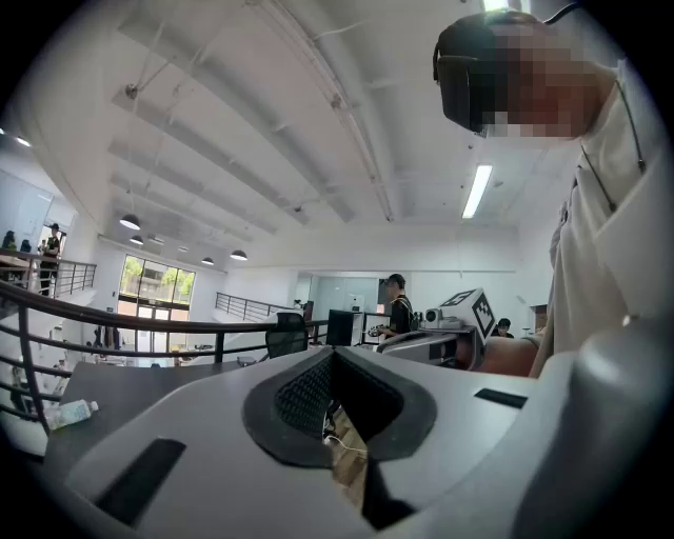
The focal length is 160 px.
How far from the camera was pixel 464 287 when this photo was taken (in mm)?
2651

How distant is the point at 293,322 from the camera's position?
147.2 centimetres

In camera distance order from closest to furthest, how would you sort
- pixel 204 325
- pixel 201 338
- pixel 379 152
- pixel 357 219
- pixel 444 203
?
pixel 204 325 → pixel 379 152 → pixel 444 203 → pixel 357 219 → pixel 201 338

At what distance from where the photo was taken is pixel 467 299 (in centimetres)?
19.8

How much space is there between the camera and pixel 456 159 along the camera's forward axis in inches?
68.72

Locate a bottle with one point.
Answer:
[73, 412]

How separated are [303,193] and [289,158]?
3.868 ft

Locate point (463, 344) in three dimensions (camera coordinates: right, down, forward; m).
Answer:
(0.175, 0.102, 0.167)

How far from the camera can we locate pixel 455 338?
16.8 cm

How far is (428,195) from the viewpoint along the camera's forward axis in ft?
8.784

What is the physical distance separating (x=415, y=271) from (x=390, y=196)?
164.4 cm

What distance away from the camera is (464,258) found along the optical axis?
9.050 feet

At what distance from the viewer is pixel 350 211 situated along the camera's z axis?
12.722ft

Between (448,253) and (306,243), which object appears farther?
(306,243)

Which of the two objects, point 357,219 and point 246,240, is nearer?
point 357,219

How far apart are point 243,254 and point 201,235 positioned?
2.907m

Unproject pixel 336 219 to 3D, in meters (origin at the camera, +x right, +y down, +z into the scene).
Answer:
(0.055, -1.382, 4.297)

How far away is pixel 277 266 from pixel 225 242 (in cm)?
291.1
